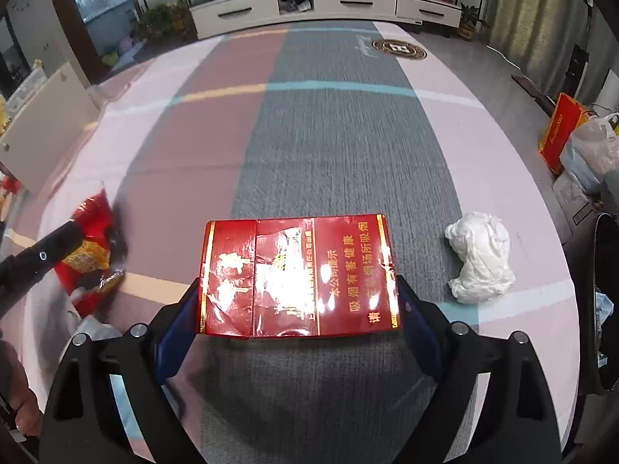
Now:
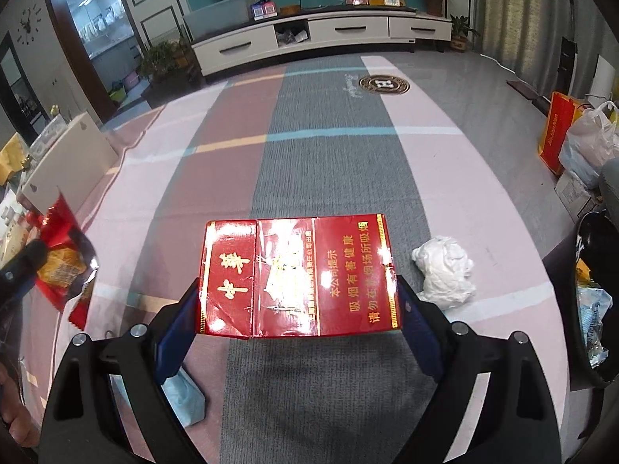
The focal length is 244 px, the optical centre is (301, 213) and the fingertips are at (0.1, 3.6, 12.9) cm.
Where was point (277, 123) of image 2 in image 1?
[280, 73]
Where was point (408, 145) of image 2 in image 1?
[430, 110]
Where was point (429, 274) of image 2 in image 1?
[471, 257]
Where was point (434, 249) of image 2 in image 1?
[477, 227]
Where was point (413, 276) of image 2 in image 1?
[444, 259]
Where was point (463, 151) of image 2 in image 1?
[488, 127]
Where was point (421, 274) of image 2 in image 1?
[455, 258]
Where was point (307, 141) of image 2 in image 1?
[314, 93]
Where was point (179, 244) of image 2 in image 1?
[154, 203]
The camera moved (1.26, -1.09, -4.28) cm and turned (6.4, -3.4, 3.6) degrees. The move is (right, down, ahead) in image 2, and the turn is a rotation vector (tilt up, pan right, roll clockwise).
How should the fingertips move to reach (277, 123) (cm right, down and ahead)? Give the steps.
Match in image 1: (280, 73)
Lens distortion: too large to triangulate
Estimated depth ≈ 29.9 cm
Right of the camera ≈ -3.1 cm
Down from the camera ≈ -11.6 cm
From the fingertips = (right, down, depth) − fingertips = (-3.1, -11.6, 29.9) − (0.1, 3.6, 12.9) = (-3.2, -15.2, 17.0) cm
Between the fingers? no
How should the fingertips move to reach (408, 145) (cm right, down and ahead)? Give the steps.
Match in image 1: (430, 110)
Lens distortion: too large to triangulate
Estimated depth ≈ 23.9 cm
Right of the camera ≈ 11.6 cm
Down from the camera ≈ -7.4 cm
From the fingertips = (right, down, depth) − fingertips = (11.6, -7.4, 23.9) − (0.1, 3.6, 12.9) = (11.5, -11.0, 11.0) cm
Between the fingers? no
